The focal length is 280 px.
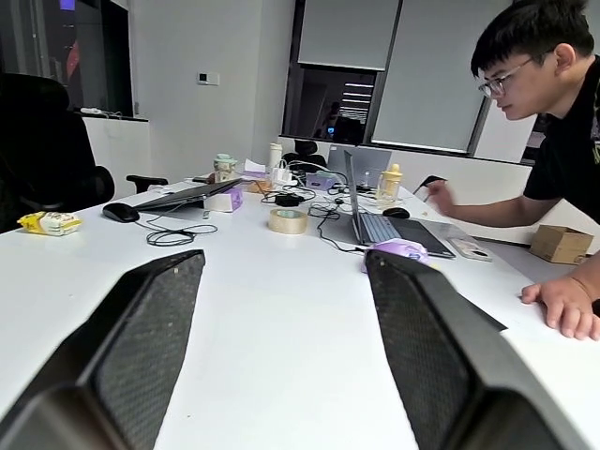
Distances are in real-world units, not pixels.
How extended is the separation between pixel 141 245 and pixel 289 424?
49.0 centimetres

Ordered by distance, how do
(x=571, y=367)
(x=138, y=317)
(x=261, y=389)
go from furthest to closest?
(x=571, y=367) > (x=261, y=389) > (x=138, y=317)

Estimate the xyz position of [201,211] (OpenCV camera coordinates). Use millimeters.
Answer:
(-278, -92, 871)

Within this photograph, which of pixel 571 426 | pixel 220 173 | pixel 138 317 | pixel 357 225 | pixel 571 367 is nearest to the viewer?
pixel 571 426

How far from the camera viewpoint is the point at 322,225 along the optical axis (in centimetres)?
87.9

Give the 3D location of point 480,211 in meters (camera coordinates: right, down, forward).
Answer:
(0.575, -0.092, 0.869)

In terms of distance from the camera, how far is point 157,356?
0.070 m

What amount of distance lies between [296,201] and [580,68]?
77.6cm

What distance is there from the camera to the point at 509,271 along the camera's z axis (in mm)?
691

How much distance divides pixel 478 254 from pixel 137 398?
87.6 cm

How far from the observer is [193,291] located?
0.302 feet

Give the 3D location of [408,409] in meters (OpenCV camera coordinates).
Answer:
(0.030, 0.043, 0.072)

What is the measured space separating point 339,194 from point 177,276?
130.6 cm

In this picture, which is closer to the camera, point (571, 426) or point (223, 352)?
point (571, 426)

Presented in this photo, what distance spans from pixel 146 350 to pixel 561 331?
0.638m

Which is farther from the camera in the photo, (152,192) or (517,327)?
(152,192)

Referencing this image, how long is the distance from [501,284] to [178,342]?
0.723 meters

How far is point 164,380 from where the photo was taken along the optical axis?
7.3cm

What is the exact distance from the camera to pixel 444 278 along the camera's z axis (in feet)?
0.237

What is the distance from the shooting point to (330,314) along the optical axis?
1.462ft

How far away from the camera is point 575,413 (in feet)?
1.026

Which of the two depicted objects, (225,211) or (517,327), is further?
(225,211)

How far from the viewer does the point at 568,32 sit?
0.487 metres
